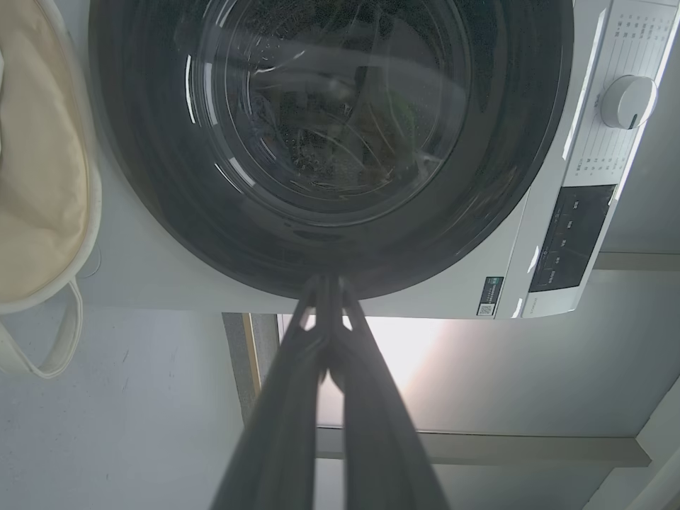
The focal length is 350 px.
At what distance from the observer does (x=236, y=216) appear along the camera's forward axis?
1.467 ft

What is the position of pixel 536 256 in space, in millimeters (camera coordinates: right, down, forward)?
(266, 3, 471)

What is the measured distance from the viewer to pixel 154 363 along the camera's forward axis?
0.95m

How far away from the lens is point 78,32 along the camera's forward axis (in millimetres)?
363

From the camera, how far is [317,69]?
1.313 ft

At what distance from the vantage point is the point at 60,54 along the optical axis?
1.179 feet

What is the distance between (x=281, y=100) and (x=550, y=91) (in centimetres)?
30.1

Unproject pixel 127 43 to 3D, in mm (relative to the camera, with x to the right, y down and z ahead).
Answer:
(-217, -217, 340)

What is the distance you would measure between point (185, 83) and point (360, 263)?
0.30 meters

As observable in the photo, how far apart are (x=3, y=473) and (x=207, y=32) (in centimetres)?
71.5

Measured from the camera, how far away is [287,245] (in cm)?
45.5

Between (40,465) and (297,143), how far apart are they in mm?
708

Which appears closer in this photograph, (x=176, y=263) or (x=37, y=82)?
(x=37, y=82)

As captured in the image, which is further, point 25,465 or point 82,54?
point 25,465

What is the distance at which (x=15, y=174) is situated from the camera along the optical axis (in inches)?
15.33

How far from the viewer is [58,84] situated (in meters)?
0.37

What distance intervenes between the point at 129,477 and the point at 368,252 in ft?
2.91

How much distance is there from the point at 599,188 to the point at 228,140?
489 mm

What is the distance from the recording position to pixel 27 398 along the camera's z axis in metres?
0.56

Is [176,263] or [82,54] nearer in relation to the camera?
[82,54]

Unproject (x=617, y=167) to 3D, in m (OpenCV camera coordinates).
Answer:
(0.364, -0.115, 0.447)
